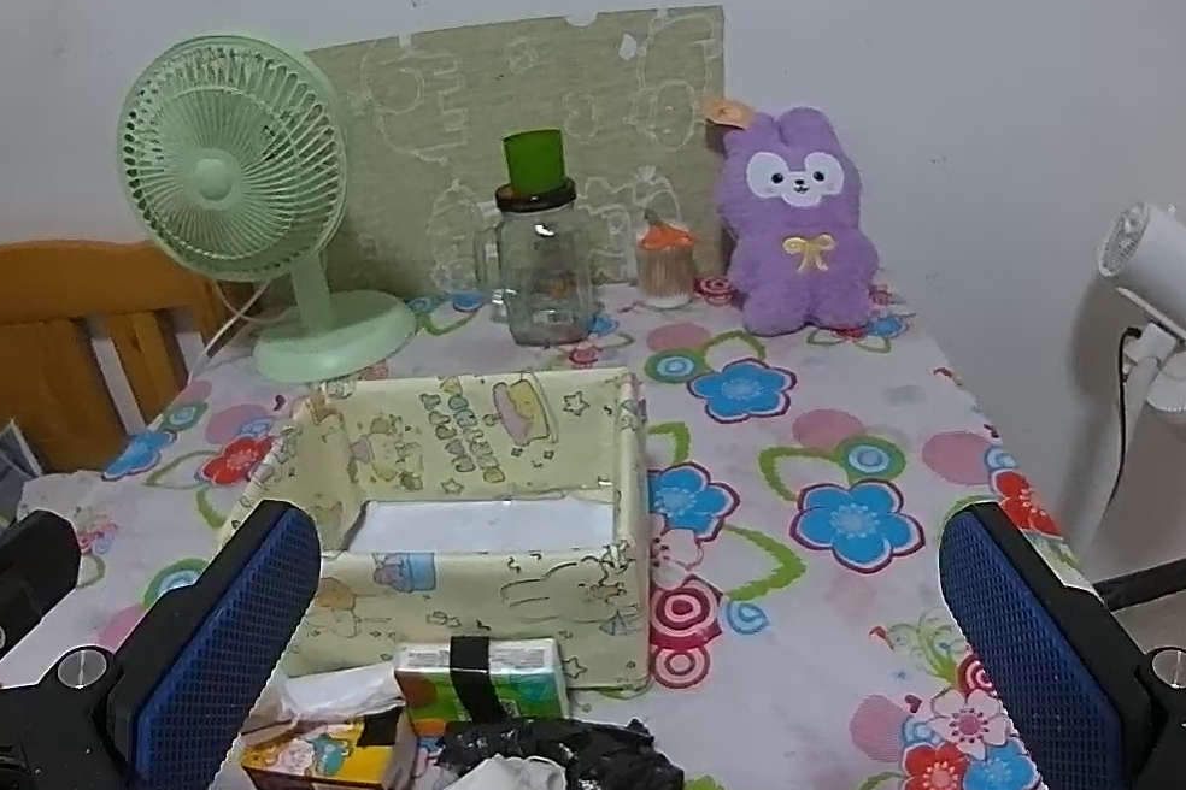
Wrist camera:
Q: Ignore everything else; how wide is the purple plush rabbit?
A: 0.119 metres
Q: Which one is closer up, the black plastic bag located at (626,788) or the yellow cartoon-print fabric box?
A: the black plastic bag
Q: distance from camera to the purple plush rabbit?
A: 0.657 metres
